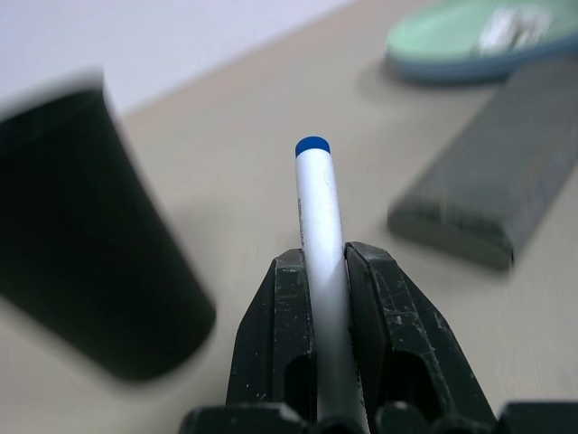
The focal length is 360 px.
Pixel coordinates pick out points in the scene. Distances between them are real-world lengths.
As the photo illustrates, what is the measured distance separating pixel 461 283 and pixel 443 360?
10.8 centimetres

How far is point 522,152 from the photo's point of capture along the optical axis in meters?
0.168

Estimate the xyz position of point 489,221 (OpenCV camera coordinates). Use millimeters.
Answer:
(80, 1, 142)

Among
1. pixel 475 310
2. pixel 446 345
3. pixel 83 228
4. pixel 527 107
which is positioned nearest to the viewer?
pixel 446 345

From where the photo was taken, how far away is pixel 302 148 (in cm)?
12.7

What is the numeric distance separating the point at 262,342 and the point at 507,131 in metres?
0.181

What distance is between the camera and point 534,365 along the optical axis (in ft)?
0.411

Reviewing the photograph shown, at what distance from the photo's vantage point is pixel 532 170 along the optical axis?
158 millimetres

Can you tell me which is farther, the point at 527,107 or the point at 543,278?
the point at 527,107

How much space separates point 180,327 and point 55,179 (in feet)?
0.284

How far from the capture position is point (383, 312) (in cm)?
6.7

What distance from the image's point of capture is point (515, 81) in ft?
0.721

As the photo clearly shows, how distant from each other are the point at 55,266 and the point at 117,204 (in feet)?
0.092

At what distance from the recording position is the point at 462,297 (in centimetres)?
15.1

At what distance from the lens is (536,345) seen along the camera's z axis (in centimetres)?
12.9

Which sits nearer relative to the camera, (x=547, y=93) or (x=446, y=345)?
(x=446, y=345)

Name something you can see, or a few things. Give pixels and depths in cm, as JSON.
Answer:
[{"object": "white barrel", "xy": [321, 263], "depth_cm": 9.5}]

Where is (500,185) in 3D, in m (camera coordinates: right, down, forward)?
(0.093, -0.015, 0.155)
